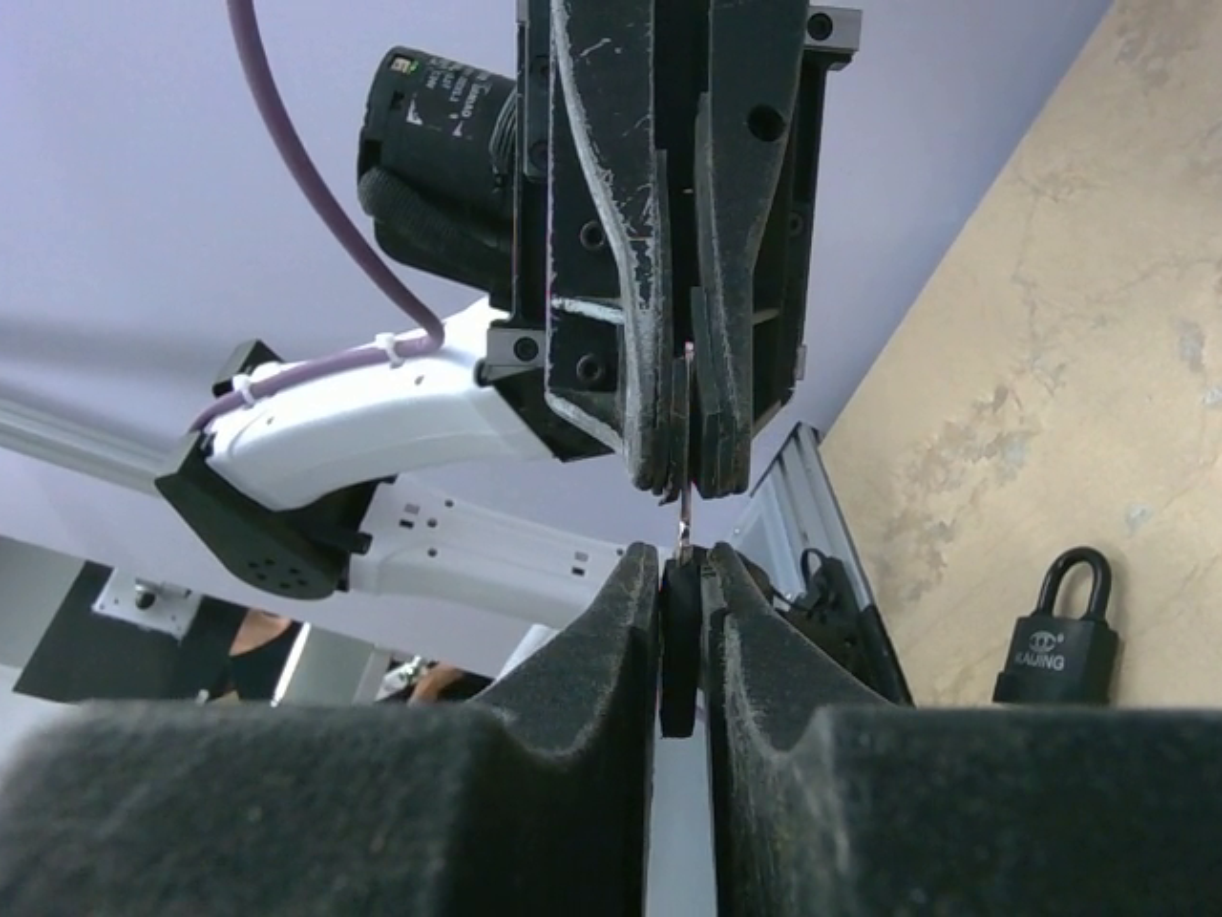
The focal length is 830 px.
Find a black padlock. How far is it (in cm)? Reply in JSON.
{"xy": [1064, 648], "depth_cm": 39.3}
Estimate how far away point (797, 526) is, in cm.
75.0
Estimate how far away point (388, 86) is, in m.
0.251
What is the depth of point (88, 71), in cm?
60.6
